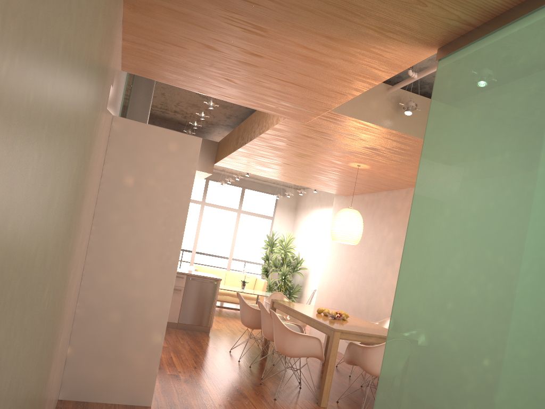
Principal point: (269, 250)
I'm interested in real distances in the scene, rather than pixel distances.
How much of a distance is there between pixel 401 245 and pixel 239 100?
399 cm

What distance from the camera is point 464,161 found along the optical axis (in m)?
2.07

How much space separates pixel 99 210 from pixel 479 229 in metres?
2.85

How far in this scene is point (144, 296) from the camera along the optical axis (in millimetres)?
3847

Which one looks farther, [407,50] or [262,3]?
[407,50]

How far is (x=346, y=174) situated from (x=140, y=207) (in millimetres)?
3854

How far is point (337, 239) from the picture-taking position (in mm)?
6037

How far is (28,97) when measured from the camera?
83 centimetres

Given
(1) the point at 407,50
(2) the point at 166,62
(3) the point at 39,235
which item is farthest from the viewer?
(2) the point at 166,62

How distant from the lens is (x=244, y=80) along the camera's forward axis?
337 centimetres

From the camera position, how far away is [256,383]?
205 inches

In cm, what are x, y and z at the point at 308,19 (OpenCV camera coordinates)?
(20, -116, 235)

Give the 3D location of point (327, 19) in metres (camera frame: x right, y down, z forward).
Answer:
(0.29, -1.14, 2.32)

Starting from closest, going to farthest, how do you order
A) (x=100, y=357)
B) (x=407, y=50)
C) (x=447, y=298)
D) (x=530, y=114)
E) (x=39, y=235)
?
(x=39, y=235), (x=530, y=114), (x=447, y=298), (x=407, y=50), (x=100, y=357)

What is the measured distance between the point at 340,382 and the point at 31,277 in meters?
5.22

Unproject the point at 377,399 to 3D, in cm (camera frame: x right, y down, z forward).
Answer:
(54, 75, 236)

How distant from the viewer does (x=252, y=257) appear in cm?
1309

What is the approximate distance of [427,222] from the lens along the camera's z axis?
7.34ft

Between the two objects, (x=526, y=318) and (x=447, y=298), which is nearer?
(x=526, y=318)

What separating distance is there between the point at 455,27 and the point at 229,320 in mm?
7644

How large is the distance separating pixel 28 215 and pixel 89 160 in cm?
140

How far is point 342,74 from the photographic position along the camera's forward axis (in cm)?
294

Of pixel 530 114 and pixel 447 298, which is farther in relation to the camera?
pixel 447 298
